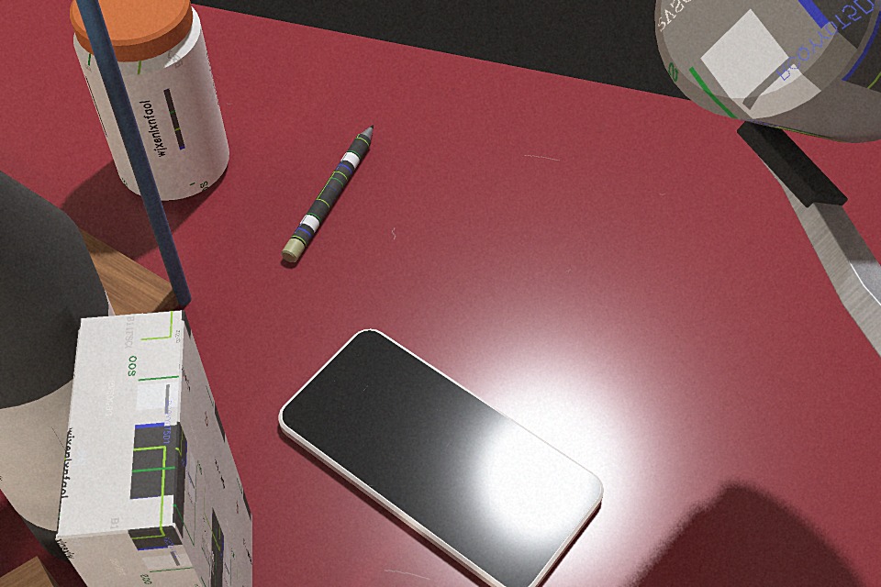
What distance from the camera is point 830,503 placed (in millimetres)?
558

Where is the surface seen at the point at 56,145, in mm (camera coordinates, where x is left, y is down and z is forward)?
(243, -94, 706)

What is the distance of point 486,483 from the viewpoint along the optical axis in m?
0.56

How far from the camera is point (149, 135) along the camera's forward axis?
626 mm

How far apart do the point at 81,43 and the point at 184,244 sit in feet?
0.42

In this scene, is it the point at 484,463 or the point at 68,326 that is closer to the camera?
the point at 68,326

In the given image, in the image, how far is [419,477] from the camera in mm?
558

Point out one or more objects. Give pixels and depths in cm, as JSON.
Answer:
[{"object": "jar", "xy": [160, 93], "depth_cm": 60.4}, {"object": "box", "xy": [150, 462], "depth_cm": 37.3}]

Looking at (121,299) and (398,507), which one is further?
(121,299)

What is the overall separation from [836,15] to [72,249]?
273 millimetres

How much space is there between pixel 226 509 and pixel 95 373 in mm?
104

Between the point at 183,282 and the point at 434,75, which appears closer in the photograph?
the point at 183,282

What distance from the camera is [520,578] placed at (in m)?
0.53

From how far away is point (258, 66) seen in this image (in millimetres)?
748

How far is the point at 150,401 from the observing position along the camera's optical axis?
38.7 centimetres

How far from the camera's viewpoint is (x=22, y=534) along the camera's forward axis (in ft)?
1.80

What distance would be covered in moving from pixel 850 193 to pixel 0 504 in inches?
20.18

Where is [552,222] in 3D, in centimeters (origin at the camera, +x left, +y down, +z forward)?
(-6.7, -4.2, 66.7)
